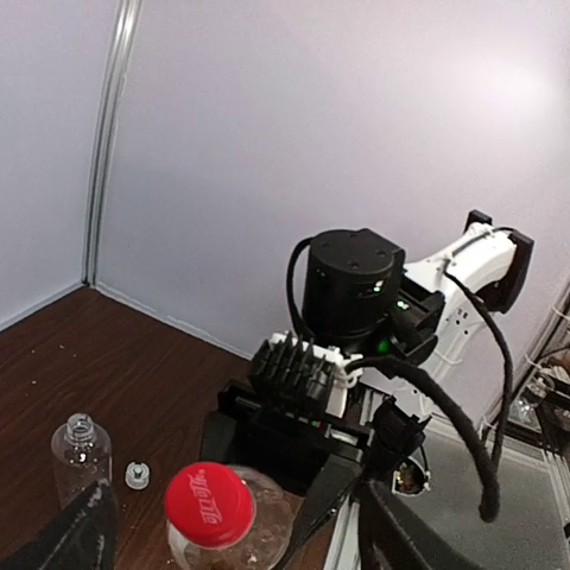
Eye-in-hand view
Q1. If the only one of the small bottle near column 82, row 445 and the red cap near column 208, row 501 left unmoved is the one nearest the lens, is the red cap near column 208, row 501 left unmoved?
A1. yes

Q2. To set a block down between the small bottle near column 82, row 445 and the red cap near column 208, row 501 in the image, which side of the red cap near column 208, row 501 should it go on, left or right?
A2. left

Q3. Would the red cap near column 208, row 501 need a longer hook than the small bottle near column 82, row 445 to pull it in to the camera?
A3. no

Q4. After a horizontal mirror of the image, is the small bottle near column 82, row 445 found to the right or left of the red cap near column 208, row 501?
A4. right

